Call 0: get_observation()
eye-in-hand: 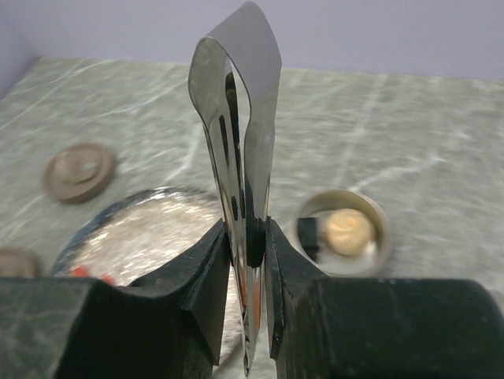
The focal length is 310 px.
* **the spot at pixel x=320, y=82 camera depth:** 22.9 inches
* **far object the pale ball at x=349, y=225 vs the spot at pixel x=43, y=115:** The spot at pixel x=43, y=115
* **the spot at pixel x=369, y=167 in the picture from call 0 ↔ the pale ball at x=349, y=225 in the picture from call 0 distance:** 5.4 inches
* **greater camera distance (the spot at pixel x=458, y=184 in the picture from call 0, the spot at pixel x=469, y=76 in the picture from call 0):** The spot at pixel x=469, y=76 in the picture from call 0
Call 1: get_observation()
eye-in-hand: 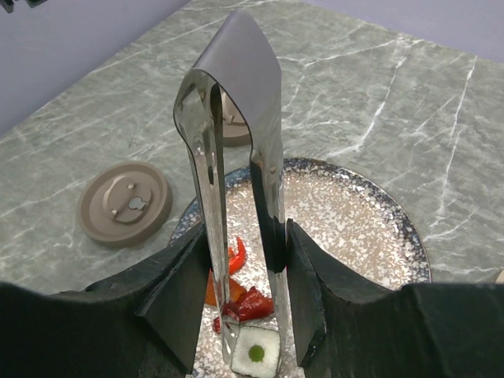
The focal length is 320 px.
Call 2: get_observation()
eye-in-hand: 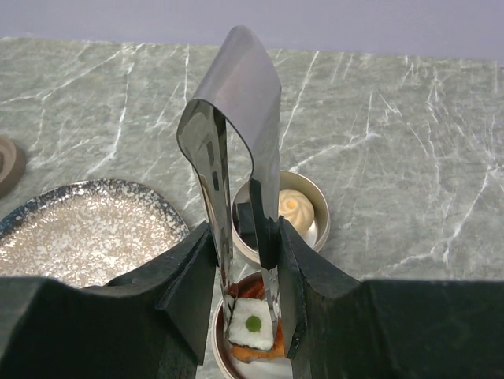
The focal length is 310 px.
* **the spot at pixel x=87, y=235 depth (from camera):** 14.8 inches
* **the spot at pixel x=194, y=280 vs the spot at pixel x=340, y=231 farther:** The spot at pixel x=340, y=231
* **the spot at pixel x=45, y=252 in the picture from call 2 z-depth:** 14.4 inches
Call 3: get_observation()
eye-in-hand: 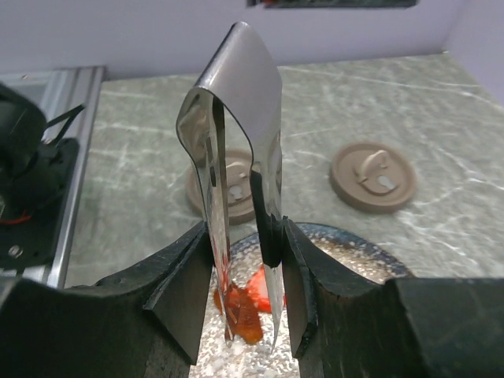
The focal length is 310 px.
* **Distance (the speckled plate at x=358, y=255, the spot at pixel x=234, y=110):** 12.1 inches
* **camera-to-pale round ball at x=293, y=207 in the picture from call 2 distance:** 14.0 inches
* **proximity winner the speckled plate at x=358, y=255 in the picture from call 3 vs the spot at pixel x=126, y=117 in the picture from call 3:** The speckled plate at x=358, y=255 in the picture from call 3
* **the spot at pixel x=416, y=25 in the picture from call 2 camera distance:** 20.5 inches
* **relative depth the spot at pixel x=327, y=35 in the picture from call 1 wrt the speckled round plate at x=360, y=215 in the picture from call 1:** 7.7 inches
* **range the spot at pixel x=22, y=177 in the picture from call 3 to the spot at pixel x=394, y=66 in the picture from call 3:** 25.5 inches
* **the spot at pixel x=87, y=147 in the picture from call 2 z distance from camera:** 18.0 inches
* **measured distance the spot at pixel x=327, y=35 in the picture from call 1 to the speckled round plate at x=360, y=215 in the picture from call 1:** 14.1 inches
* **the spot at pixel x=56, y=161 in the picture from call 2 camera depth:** 17.4 inches
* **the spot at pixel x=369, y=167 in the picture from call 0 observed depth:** 18.4 inches
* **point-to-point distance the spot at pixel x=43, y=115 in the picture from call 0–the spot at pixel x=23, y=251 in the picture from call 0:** 12.3 inches
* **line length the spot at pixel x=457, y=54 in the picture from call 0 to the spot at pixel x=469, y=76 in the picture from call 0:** 2.0 inches
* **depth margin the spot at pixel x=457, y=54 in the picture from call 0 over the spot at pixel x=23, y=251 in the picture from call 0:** 3.8 inches
